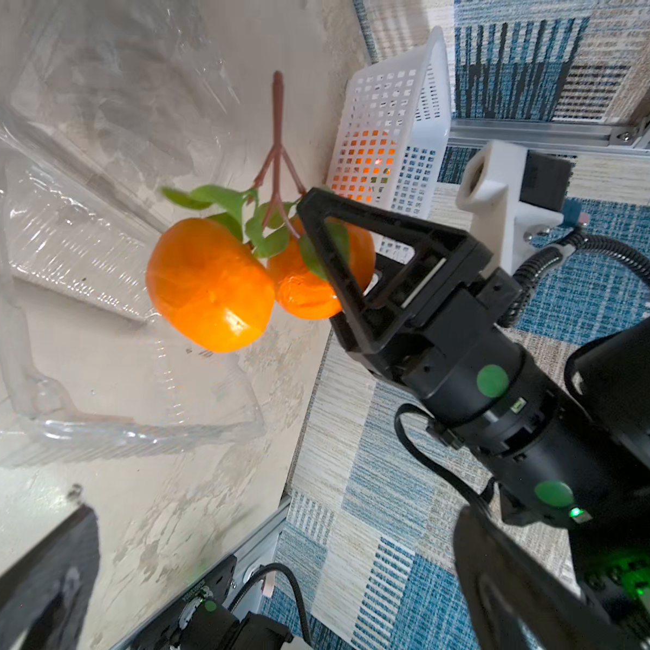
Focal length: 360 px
The up/down move of the end effector in its own frame that lines it up with the twin @ (209, 287) is 15 millimeters up.
The side of the gripper that the twin @ (209, 287) is on is the left.
The twin @ (209, 287) lies ahead of the gripper tips, along the gripper axis, by 111 millimeters.
